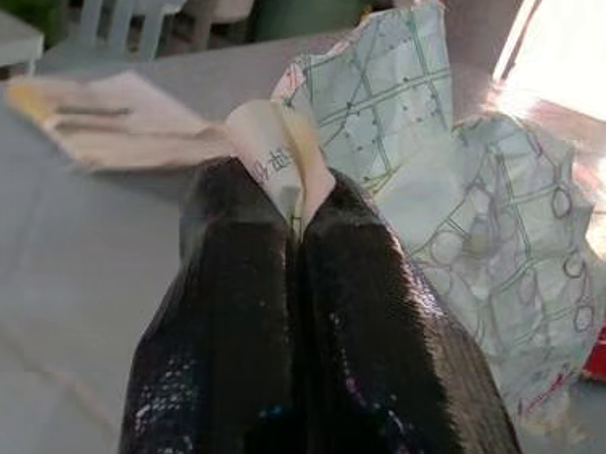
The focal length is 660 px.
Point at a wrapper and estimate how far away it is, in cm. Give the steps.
Pixel: (439, 189)
Endpoints: (355, 31), (591, 347)
Span in the image = √((591 − 355)² + (347 − 31)²) = 394 px
Actual span ≈ 8.5 cm
Distance from the camera = focal length × actual span / span in the image = 660 × 8.5 / 394 = 14.2 cm
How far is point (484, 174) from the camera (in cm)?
13.5
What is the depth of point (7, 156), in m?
0.325
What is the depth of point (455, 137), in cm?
13.4
